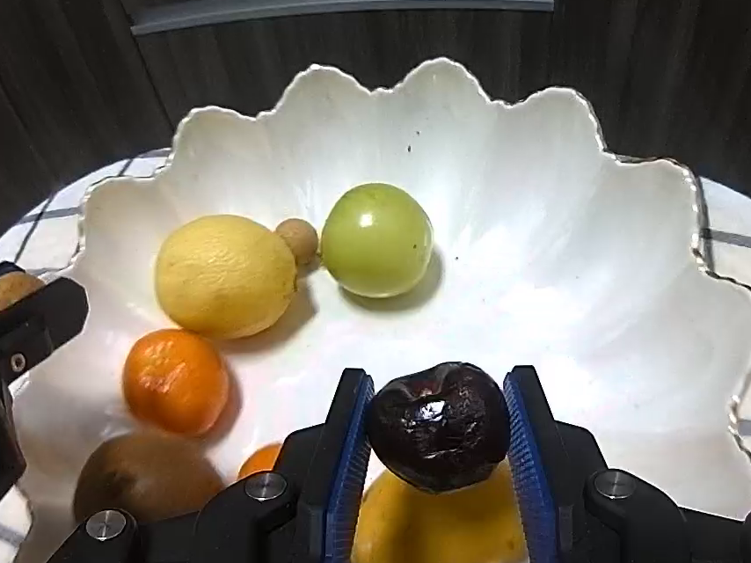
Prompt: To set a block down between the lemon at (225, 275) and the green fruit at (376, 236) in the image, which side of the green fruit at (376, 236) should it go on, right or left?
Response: left

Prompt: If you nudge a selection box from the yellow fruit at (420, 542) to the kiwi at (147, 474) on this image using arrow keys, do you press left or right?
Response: left

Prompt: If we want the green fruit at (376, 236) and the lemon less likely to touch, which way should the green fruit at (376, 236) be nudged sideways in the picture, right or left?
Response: right

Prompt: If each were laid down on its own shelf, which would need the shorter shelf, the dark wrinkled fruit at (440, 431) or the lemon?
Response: the dark wrinkled fruit

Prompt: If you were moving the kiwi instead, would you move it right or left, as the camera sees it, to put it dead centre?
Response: right

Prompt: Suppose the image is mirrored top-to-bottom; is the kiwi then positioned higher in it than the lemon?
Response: yes

